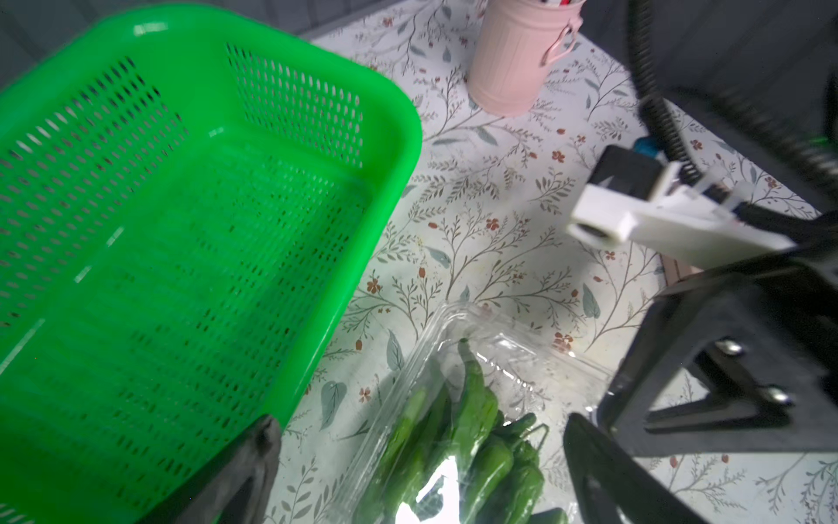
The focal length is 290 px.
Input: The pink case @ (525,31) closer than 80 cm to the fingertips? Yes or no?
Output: Yes.
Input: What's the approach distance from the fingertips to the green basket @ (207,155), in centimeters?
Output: 26
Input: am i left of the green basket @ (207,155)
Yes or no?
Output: No.
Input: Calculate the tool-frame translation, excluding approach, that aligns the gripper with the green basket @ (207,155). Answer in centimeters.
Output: left 22, up 4
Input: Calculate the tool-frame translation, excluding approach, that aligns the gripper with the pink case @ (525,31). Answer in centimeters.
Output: right 10, up 15
